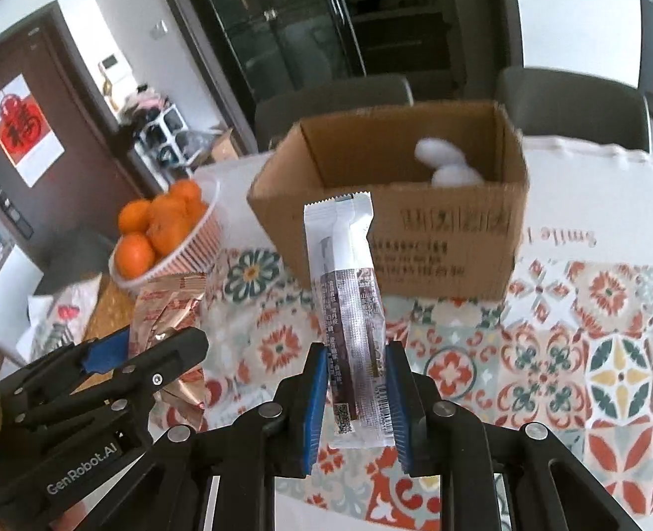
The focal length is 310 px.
The spot at pixel (345, 496) and the spot at pixel (513, 55): which of them is farther from the lens? The spot at pixel (513, 55).
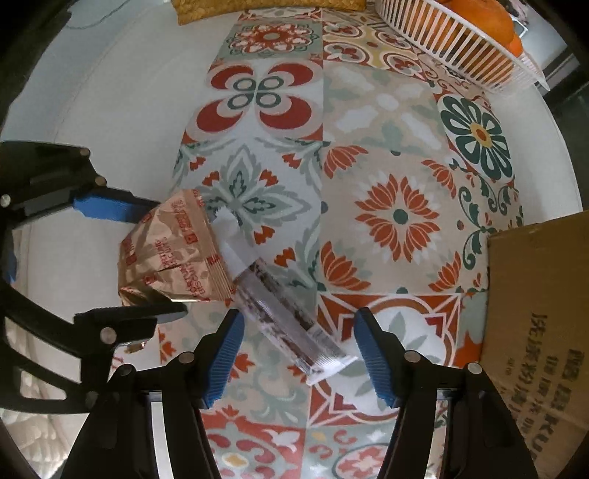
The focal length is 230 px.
The spot at pixel (398, 374) and the spot at pixel (197, 227): which of them is farther from the lens? The spot at pixel (197, 227).
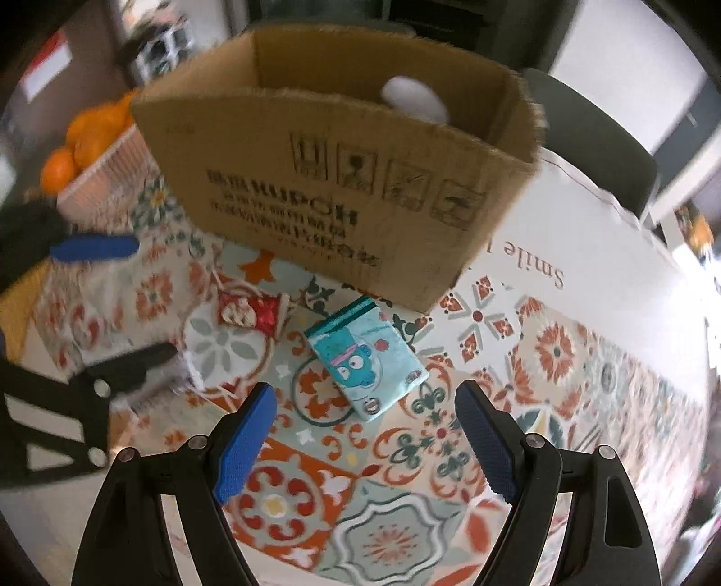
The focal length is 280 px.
The spot at pixel (420, 168) and the spot at pixel (360, 321): which of them is farther from the lens? The spot at pixel (360, 321).
